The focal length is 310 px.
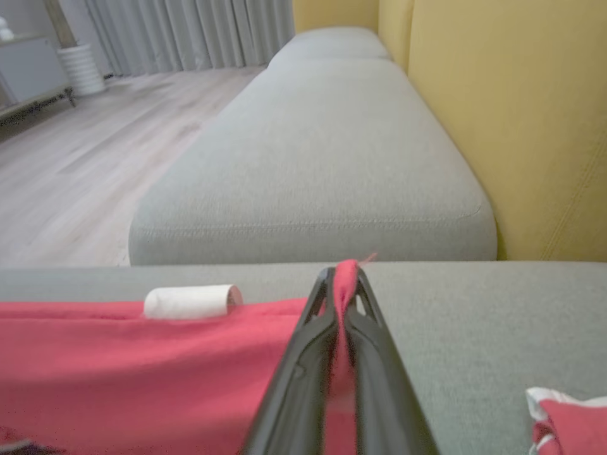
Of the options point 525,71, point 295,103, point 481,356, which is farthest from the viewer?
point 295,103

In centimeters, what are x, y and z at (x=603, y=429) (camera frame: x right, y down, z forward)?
(14.2, 9.5, 12.1)

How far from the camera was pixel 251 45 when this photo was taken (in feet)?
10.478

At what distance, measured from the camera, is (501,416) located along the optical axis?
0.160 meters

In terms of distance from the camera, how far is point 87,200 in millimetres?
1296

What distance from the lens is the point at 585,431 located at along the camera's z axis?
0.121 m

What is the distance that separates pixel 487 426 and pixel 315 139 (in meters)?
0.496

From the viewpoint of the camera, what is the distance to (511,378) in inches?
7.03

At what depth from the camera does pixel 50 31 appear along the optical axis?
271.7cm

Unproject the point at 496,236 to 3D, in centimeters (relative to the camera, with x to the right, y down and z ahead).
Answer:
(28.0, 1.1, 42.4)

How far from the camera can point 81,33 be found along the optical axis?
308.3 cm

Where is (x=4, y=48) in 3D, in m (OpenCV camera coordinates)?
(-1.792, -1.072, 2.040)

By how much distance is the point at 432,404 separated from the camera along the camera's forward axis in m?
0.171

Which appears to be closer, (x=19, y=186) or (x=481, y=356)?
(x=481, y=356)

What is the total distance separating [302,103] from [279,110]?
2.60 inches

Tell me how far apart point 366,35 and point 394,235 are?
1.762 metres

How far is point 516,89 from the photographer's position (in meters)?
0.410

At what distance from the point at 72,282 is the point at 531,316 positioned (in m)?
0.429

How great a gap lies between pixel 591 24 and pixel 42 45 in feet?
9.956

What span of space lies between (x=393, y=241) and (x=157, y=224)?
13.04 inches

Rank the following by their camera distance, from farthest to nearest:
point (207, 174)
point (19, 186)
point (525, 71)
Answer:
point (19, 186), point (207, 174), point (525, 71)

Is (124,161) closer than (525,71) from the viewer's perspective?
No

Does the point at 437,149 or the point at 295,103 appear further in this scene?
the point at 295,103
